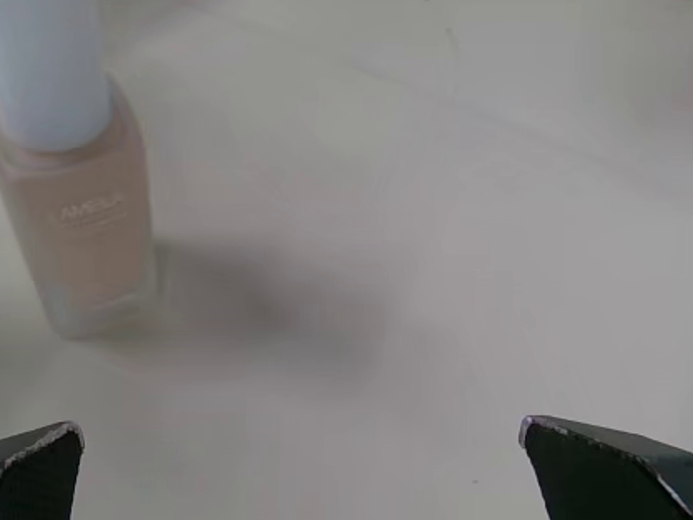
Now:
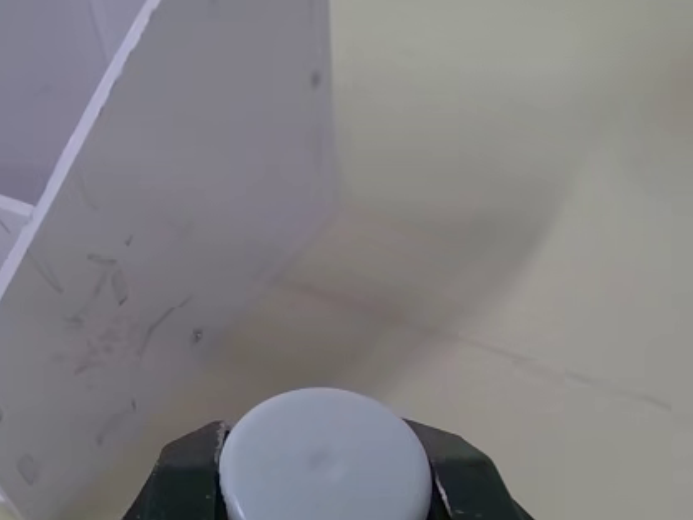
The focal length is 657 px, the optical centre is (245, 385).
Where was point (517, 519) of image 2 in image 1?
on the gripper
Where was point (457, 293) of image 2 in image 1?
out of view
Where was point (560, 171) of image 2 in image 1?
out of view
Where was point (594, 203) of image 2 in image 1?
out of view
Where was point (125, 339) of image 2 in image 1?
out of view
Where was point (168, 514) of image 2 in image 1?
on the gripper
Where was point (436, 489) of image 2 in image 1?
on the gripper
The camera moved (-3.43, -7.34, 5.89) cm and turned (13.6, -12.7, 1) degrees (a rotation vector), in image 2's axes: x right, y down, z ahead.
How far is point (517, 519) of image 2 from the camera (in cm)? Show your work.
Match in image 1: it moves with the camera, so can't triangulate
Estimated depth ≈ 6.8 cm
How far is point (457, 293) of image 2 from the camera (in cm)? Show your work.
Match in image 1: out of view, so can't triangulate
Estimated depth ≈ 24.7 cm
